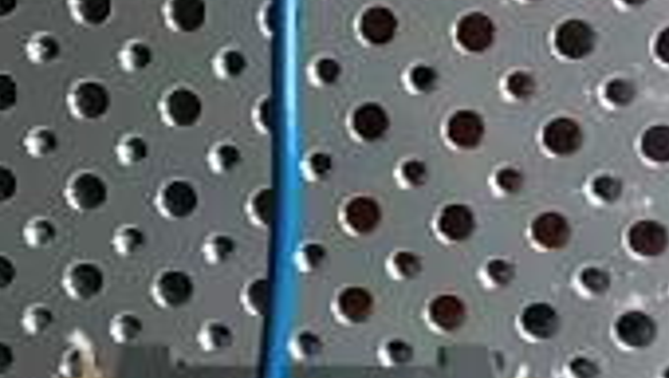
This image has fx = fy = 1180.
The 3D distance between the spot at pixel (135, 13) and the spot at pixel (72, 202) comes to 4.3 cm.
The spot at pixel (328, 68) has a depth from the camera of 25.4 cm.
The spot at pixel (120, 21) lies at roughly 25.0 cm from the camera.
The spot at pixel (304, 116) is at a depth of 25.2 cm.
